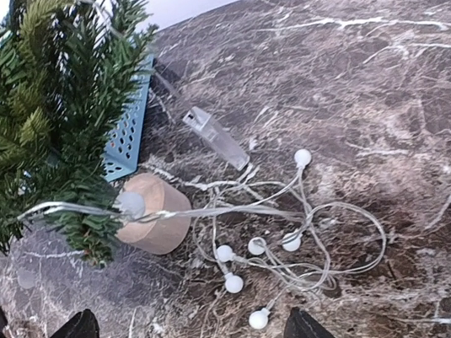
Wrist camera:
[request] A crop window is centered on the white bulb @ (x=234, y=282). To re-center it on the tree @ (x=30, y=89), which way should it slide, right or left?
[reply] Left.
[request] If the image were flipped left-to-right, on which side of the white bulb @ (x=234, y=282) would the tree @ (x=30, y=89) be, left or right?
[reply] Right.
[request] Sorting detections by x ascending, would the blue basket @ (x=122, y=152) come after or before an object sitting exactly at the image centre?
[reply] Before.
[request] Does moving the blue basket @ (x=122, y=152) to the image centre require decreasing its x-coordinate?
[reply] No.
